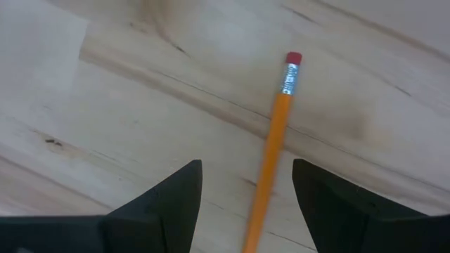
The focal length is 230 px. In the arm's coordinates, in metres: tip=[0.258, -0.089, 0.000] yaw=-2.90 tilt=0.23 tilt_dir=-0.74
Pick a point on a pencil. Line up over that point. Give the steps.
Pencil: at (271, 148)
Spot straight below the gripper: (248, 157)
Offset right in the picture ≈ 0.012 m
Offset up in the picture ≈ 0.005 m
Picture right, in the arm's axes = (cos(yaw), sin(yaw)) = (cos(-2.90), sin(-2.90)) = (-0.971, -0.239)
Picture up, in the arm's axes = (-sin(yaw), cos(yaw)) = (0.239, -0.971)
Move = offset right · picture right + offset up · picture up = 0.012 · (-0.971, -0.239) + 0.005 · (0.239, -0.971) = (-0.010, -0.008) m
New position = tip + move = (0.258, -0.089) + (-0.010, -0.008) = (0.248, -0.097) m
Distance to move = √((-0.010)² + (-0.008)²) = 0.013 m
Lined up to begin with (within 0.02 m)? 0.013 < 0.02, so yes
